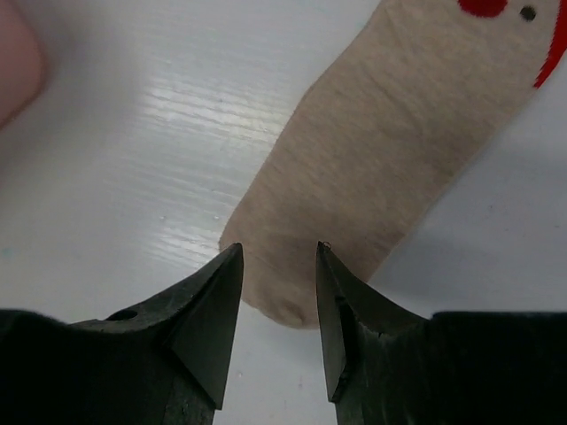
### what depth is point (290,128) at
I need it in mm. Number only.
164

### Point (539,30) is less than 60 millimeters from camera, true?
no

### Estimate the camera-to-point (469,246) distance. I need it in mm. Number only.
174

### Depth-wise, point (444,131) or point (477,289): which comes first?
point (444,131)

